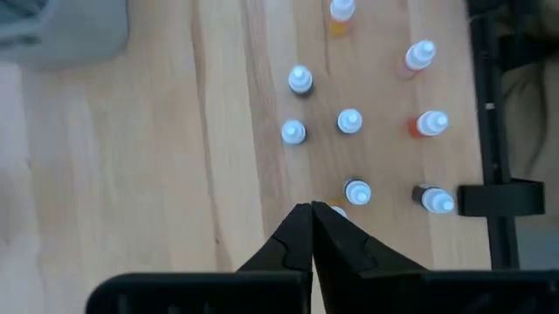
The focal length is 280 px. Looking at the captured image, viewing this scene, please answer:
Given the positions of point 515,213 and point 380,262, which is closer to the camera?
point 380,262

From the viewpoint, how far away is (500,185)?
21.4 centimetres

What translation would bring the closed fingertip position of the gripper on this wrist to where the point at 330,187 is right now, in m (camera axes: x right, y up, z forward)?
(0.031, -0.004, 0.131)

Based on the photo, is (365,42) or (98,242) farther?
(98,242)

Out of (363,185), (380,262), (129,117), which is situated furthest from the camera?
(129,117)

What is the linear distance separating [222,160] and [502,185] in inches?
8.91

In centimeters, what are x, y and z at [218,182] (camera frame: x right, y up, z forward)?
(-5.7, -2.0, 25.5)

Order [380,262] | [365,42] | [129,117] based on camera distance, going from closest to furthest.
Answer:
1. [380,262]
2. [365,42]
3. [129,117]

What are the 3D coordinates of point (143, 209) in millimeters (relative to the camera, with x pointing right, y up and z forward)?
(-131, -47, 266)

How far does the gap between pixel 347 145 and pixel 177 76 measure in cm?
16.4

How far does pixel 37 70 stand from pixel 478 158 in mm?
412

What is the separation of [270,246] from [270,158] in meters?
0.179

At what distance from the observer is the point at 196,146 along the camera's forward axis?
257 mm

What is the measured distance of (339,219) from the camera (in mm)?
88

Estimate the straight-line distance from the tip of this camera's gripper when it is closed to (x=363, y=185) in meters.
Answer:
0.106

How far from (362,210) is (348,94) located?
0.321 ft

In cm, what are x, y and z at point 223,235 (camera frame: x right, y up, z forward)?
(-5.3, -6.8, 25.6)

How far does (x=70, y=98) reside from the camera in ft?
0.898

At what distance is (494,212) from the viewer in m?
0.214

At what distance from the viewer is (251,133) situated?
249mm

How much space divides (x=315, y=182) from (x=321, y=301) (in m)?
0.104

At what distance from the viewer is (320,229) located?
0.287ft

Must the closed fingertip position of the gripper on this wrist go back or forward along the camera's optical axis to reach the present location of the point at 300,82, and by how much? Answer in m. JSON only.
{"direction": "forward", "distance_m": 0.092}

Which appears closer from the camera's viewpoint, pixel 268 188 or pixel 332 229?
pixel 332 229

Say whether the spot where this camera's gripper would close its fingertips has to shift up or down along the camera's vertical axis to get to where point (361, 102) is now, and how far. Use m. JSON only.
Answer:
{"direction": "up", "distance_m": 0.067}

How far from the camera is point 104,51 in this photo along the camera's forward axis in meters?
0.256

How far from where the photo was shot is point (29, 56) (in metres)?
0.241
